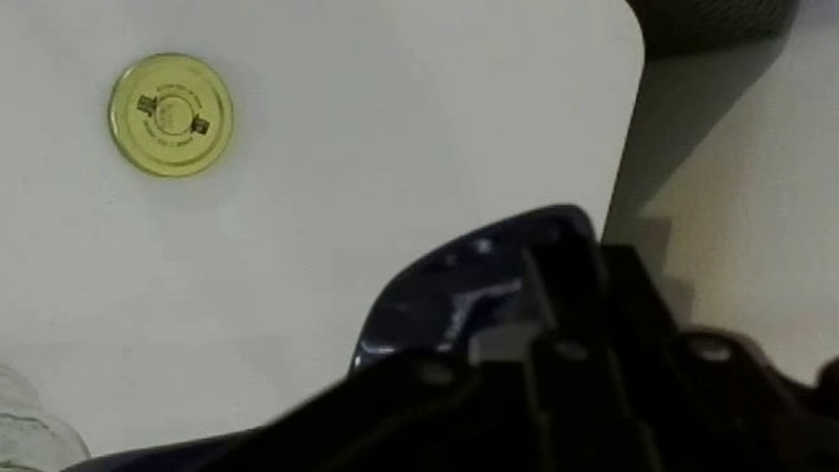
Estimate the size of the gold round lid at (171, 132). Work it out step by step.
True span: about 6.6 cm
Edge pixels: (171, 53), (171, 177)
Span in the image = 177 - 53 = 124 px
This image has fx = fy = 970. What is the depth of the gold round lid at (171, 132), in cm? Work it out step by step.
Distance from the camera = focal length * true span / span in the image = 970 * 6.6 / 124 = 51.6 cm
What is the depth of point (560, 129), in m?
0.669
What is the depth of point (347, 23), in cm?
57.8
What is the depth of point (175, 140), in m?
0.516
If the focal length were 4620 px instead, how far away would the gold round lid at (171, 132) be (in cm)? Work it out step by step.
Distance from the camera = focal length * true span / span in the image = 4620 * 6.6 / 124 = 245.9 cm
